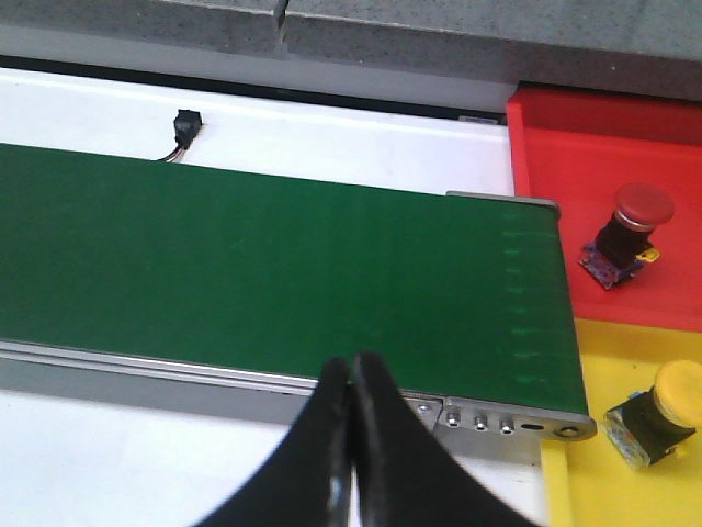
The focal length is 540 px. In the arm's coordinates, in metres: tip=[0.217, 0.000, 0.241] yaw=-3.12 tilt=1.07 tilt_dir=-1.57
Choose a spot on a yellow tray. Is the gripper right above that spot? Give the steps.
Yellow tray: at (593, 489)
Going straight down, the gripper lands: below the image
Gap right in the image ≈ 0.148 m
Gap up in the image ≈ 0.052 m
Image right, in the arm's axes = (cos(yaw), sin(yaw)) = (cos(-3.12), sin(-3.12)) = (-1.000, -0.022)
Image up, in the arm's axes = (-sin(yaw), cos(yaw)) = (0.022, -1.000)
Move = gap right * image right + gap up * image up = 0.148 * (-1.000, -0.022) + 0.052 * (0.022, -1.000) = (-0.147, -0.055) m
Target = tip + move = (0.217, 0.000) + (-0.147, -0.055) = (0.070, -0.055) m
Length of the move = sqrt((-0.147)^2 + (-0.055)^2) = 0.157 m
Lined up (within 0.02 m)? 0.157 >= 0.02, so no
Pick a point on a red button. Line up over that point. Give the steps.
Red button: at (644, 203)
Going straight down, the gripper lands: below the image
Gap right in the image ≈ 0.201 m
Gap up in the image ≈ 0.211 m
Image right, in the arm's axes = (cos(yaw), sin(yaw)) = (cos(-3.12), sin(-3.12)) = (-1.000, -0.022)
Image up, in the arm's axes = (-sin(yaw), cos(yaw)) = (0.022, -1.000)
Move = gap right * image right + gap up * image up = 0.201 * (-1.000, -0.022) + 0.211 * (0.022, -1.000) = (-0.196, -0.215) m
Target = tip + move = (0.217, 0.000) + (-0.196, -0.215) = (0.021, -0.215) m
Length of the move = sqrt((-0.196)^2 + (-0.215)^2) = 0.291 m
Lined up before the move (within 0.02 m)? 0.291 >= 0.02, so no
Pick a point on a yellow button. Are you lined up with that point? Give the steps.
Yellow button: at (678, 378)
Going straight down, the gripper lands: below the image
Gap right in the image ≈ 0.178 m
Gap up in the image ≈ 0.086 m
Image right, in the arm's axes = (cos(yaw), sin(yaw)) = (cos(-3.12), sin(-3.12)) = (-1.000, -0.022)
Image up, in the arm's axes = (-sin(yaw), cos(yaw)) = (0.022, -1.000)
Move = gap right * image right + gap up * image up = 0.178 * (-1.000, -0.022) + 0.086 * (0.022, -1.000) = (-0.176, -0.090) m
Target = tip + move = (0.217, 0.000) + (-0.176, -0.090) = (0.041, -0.090) m
Length of the move = sqrt((-0.176)^2 + (-0.090)^2) = 0.198 m
Lined up (within 0.02 m)? 0.198 >= 0.02, so no
